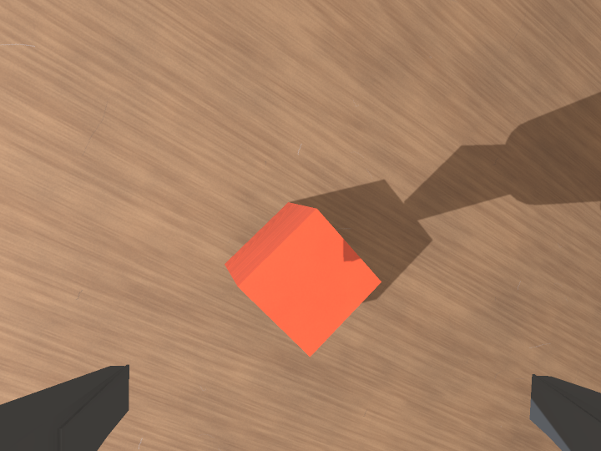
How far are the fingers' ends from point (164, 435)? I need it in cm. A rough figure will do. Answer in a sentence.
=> Point (164, 435) sits 17 centimeters from the gripper's fingertips.
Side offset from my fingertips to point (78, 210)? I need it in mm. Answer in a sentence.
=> Relative to the jaws, the side-to-side position of point (78, 210) is 118 millimeters left.
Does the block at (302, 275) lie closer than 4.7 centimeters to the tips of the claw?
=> No
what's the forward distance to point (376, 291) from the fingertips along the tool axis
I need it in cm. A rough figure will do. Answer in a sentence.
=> Along the tool axis, point (376, 291) sits beyond the tool tip by 16 centimeters.
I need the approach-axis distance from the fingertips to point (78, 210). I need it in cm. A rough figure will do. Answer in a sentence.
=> Along the tool axis, point (78, 210) sits beyond the tool tip by 11 centimeters.
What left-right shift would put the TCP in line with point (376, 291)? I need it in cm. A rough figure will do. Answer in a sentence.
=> The side-to-side move that centers the gripper on point (376, 291) is 4 centimeters right.
